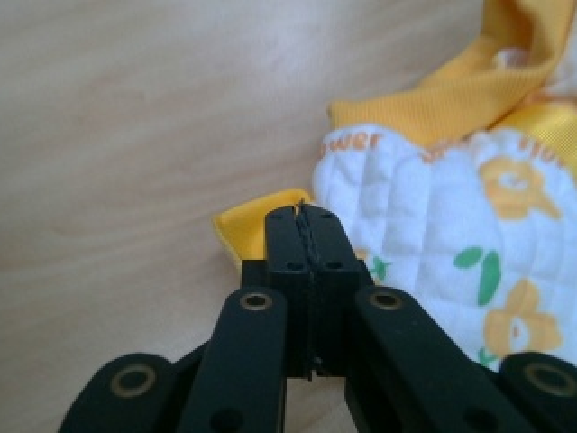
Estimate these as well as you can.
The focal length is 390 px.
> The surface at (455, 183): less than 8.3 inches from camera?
yes
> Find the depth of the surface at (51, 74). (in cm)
18.4 centimetres
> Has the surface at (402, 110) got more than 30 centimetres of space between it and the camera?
no
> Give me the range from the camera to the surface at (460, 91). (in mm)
145 millimetres
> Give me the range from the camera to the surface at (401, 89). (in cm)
18.7 centimetres
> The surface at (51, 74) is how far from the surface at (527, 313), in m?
0.216 metres
